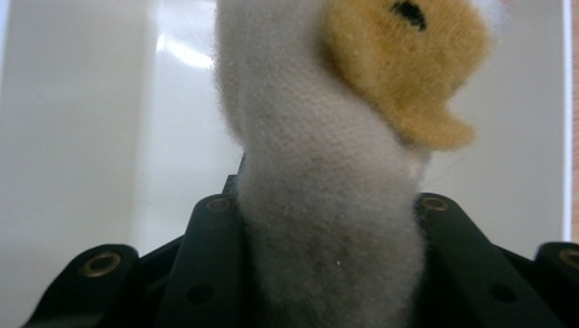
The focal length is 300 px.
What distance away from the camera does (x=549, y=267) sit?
62mm

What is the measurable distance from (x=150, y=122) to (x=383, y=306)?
160 millimetres

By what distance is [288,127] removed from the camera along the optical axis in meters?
0.066

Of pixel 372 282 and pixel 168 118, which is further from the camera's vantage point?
pixel 168 118

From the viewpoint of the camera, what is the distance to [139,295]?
6.4 cm

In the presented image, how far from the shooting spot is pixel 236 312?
0.164ft

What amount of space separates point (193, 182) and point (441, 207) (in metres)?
0.140

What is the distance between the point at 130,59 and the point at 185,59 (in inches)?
1.17

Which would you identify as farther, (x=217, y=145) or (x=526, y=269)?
(x=217, y=145)

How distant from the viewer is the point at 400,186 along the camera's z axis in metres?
0.070

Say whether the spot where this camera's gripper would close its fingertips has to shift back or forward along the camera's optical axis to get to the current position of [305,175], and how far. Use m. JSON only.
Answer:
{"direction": "back", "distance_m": 0.048}

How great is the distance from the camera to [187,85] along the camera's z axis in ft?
0.585

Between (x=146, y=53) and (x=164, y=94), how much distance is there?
1.01 inches

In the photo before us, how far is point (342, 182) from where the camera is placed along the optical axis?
0.208ft

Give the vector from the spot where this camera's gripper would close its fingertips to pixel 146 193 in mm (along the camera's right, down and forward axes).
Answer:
(-94, 11, 60)

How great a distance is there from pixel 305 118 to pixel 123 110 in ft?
0.458

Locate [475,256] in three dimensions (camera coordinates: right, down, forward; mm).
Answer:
(40, 20, 62)

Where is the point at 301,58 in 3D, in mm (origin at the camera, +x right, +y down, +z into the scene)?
(3, -23, 66)

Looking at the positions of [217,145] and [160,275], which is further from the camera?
[217,145]

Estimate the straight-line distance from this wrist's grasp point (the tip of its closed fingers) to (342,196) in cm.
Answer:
4.9

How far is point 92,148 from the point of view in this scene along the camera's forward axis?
0.151m

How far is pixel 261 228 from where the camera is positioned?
71 mm

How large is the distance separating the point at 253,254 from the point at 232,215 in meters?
0.013

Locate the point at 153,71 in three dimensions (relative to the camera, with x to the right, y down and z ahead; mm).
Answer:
(-80, -54, 175)

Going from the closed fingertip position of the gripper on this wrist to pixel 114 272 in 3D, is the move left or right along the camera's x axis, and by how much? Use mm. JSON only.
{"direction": "left", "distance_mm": 46}
